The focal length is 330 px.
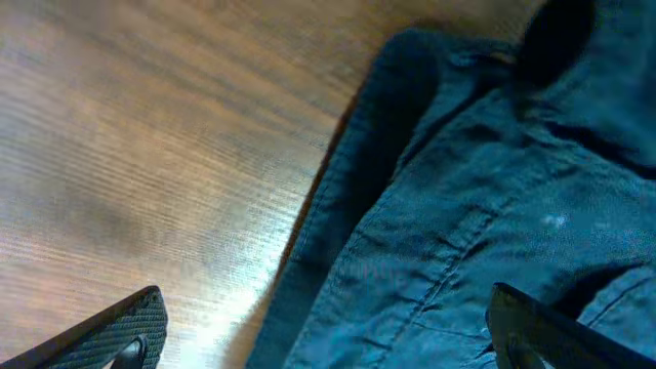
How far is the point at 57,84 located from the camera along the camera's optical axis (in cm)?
7.9

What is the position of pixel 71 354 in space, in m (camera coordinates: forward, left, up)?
(0.062, 0.048, -0.032)

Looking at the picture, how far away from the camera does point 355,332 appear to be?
0.143 meters

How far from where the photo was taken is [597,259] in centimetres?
16.5

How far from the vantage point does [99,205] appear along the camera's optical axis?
0.094 meters

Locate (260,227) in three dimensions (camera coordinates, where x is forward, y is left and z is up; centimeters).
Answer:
(11.3, 2.3, -1.4)

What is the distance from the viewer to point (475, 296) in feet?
0.497

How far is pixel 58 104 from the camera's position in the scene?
8.1 cm

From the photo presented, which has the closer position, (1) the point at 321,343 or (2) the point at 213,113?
(2) the point at 213,113

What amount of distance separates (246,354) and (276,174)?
0.079 metres

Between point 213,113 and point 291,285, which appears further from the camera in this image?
point 291,285

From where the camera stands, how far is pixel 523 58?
11.7cm

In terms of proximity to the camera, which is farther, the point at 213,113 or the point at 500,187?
the point at 500,187

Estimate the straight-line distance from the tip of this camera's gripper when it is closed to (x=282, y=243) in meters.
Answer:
0.031

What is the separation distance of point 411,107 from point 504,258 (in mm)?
86

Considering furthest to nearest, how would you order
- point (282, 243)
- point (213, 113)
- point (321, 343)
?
point (321, 343)
point (282, 243)
point (213, 113)

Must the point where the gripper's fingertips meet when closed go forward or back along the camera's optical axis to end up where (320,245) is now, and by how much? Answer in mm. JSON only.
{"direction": "forward", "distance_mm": 27}

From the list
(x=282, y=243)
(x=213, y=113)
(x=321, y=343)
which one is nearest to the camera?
(x=213, y=113)

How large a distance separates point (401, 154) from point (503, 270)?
81mm

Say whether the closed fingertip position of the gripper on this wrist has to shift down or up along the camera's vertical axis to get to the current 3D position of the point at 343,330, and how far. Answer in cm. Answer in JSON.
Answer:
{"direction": "down", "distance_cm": 2.8}

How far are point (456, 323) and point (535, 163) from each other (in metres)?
0.080

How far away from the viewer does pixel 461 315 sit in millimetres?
153

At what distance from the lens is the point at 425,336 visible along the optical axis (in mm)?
154

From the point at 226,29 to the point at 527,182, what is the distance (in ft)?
0.405

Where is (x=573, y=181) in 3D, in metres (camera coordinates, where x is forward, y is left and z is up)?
(0.138, -0.102, 0.001)

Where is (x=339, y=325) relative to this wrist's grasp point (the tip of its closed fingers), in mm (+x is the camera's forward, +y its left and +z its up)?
(45, -5, -25)
